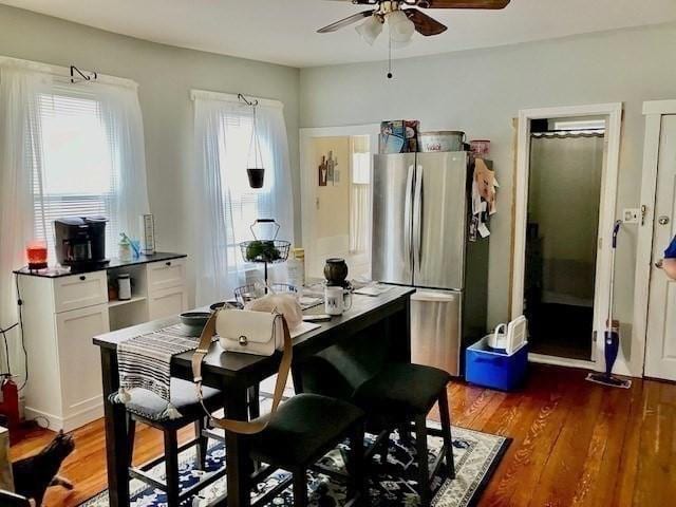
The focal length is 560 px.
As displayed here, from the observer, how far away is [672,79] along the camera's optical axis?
150 inches

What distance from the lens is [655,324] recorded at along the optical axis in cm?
404

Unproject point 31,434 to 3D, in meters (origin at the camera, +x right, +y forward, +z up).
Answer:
(-1.79, 3.24, -1.06)

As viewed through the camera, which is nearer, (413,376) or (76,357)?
(413,376)

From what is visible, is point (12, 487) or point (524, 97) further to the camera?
point (524, 97)

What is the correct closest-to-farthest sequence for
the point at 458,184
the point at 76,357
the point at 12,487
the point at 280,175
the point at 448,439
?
the point at 12,487, the point at 448,439, the point at 76,357, the point at 458,184, the point at 280,175

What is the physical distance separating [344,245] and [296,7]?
10.9 feet

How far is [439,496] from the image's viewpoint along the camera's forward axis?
2582mm

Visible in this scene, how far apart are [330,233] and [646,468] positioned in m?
3.81

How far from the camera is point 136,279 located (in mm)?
3768

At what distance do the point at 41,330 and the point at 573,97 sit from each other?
3.94 m

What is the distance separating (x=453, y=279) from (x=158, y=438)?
2258mm

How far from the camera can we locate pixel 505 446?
3082 millimetres

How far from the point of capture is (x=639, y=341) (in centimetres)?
409

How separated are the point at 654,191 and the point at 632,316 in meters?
0.93

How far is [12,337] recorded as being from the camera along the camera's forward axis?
338 cm

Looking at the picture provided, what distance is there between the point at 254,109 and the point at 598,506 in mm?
3844

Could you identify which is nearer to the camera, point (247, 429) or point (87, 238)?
point (247, 429)

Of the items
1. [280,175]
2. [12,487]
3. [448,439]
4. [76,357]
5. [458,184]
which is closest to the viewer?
[12,487]

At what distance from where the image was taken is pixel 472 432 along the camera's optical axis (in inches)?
128

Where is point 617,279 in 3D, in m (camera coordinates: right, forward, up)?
(2.09, 4.15, -0.19)

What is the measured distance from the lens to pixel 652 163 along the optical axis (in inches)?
154

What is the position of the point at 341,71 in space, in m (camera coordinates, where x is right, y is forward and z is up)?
(0.03, 5.14, 1.69)
